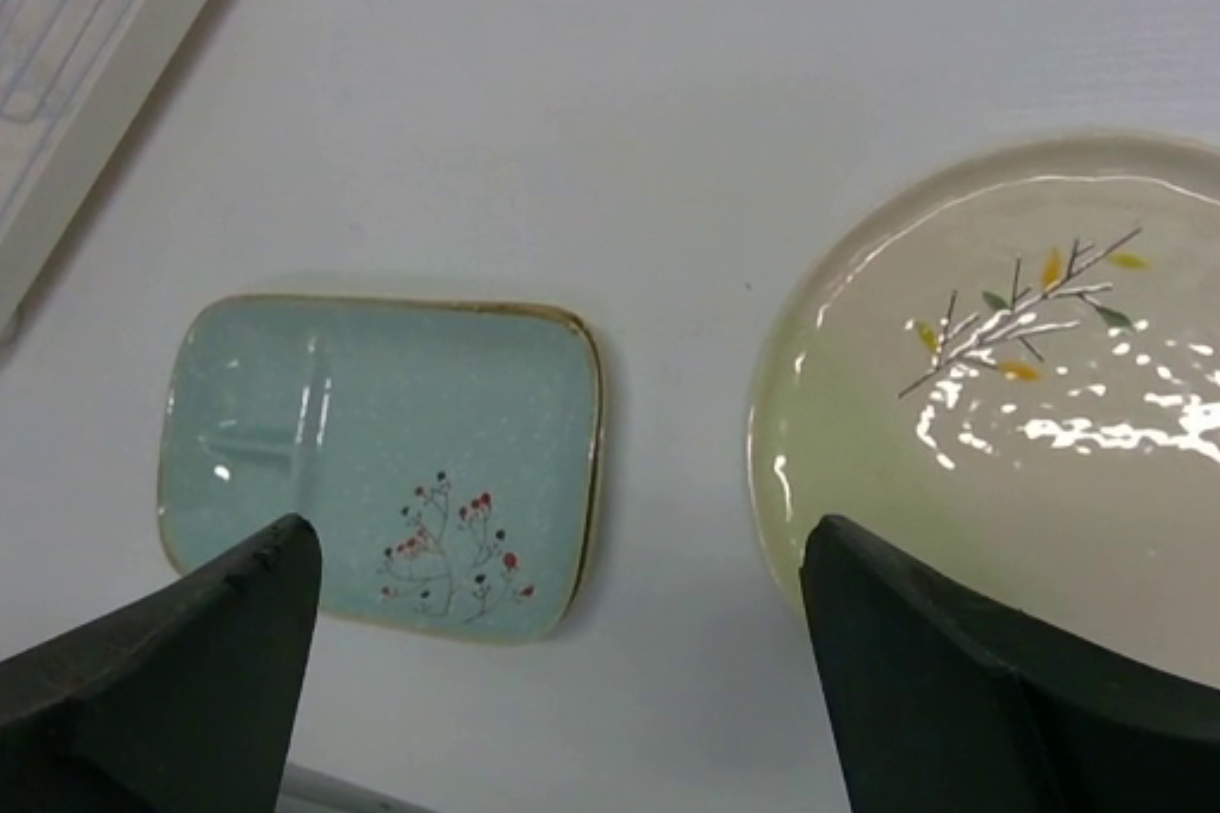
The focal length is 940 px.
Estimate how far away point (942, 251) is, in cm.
33.1
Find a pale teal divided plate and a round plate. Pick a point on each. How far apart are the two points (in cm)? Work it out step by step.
Pale teal divided plate: pixel (425, 432), depth ~ 39.9 cm
Round plate: pixel (1049, 373), depth ~ 31.3 cm
Offset in the image plane ~ 22.4 cm
Depth offset = 39.9 - 31.3 = 8.6 cm
Straight-line distance = sqrt(offset in the image plane**2 + depth offset**2) = sqrt(22.4**2 + 8.6**2) = 24.0 cm
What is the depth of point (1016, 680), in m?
0.081
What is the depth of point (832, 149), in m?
0.352
